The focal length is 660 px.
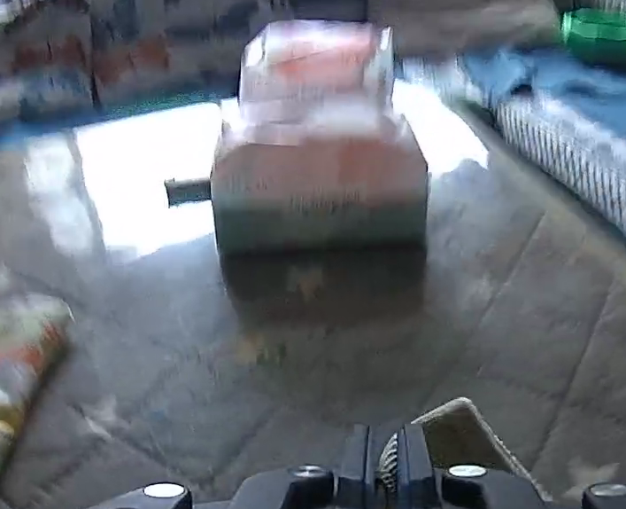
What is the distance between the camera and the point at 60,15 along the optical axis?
169.2cm

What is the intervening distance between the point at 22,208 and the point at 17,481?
0.865 ft

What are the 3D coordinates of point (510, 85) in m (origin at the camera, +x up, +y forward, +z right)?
(0.406, 1.484, 0.463)

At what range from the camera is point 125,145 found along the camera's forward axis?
535 mm

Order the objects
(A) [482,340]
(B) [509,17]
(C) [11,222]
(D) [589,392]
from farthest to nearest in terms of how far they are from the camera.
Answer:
(B) [509,17], (C) [11,222], (A) [482,340], (D) [589,392]

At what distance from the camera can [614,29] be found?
160.3cm

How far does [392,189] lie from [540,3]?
1.793m

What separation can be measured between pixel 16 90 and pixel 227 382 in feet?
5.328

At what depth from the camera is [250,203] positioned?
0.354 m

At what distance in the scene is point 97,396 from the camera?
285 mm

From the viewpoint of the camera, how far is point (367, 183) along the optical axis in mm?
349

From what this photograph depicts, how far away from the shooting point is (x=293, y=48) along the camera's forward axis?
0.519 meters

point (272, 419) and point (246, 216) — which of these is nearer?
point (272, 419)

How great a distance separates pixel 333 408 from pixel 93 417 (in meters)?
0.106

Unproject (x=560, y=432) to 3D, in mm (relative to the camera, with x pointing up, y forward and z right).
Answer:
(-71, 242, 98)

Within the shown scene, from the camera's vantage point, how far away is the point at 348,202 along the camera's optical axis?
1.160 feet

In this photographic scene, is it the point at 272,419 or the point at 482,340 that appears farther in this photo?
the point at 482,340

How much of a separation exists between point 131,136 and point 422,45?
55.89 inches

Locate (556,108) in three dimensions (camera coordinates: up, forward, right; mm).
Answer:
(326, 1357, 530)

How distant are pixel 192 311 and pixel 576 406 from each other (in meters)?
0.192

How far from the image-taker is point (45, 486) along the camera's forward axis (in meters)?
0.240

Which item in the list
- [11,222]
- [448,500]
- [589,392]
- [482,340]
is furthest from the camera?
[11,222]

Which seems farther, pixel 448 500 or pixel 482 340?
pixel 482 340
